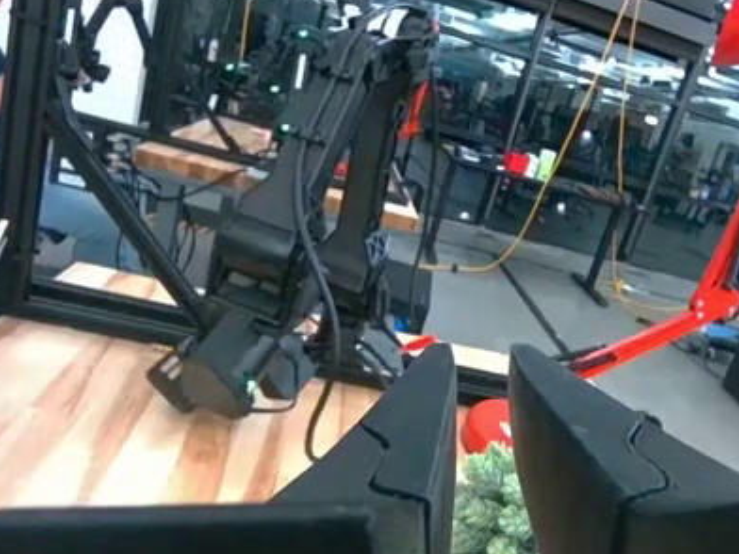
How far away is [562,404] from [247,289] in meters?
0.456

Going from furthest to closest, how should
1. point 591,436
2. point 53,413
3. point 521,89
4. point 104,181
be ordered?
point 521,89 → point 104,181 → point 53,413 → point 591,436

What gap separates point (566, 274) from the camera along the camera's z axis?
16.335 ft

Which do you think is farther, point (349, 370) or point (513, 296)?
point (513, 296)

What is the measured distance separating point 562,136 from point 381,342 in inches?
177.20

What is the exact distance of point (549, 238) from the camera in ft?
16.197

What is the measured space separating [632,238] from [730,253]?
4.627 meters

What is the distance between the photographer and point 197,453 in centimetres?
55.8

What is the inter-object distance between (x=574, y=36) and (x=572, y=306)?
2154 millimetres

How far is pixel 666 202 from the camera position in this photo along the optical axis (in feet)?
15.793

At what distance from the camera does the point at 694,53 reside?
180.79 inches

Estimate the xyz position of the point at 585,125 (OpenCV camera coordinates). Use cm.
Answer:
(173.5, -121.9, 475.3)

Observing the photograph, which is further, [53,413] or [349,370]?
[349,370]

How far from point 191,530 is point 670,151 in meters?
5.410

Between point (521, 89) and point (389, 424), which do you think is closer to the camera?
point (389, 424)

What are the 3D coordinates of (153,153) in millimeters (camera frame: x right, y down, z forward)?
(-568, -329, 1690)

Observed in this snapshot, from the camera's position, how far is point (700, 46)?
4.577m

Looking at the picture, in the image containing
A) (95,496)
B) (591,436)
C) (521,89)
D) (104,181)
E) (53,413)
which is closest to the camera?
(591,436)

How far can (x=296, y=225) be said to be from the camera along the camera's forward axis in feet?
1.625

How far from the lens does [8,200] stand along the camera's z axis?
2.162 ft

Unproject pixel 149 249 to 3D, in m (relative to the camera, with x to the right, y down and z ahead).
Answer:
(-0.231, -0.029, 0.679)

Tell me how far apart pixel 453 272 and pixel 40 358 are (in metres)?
3.684

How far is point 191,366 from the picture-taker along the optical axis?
1.666 ft
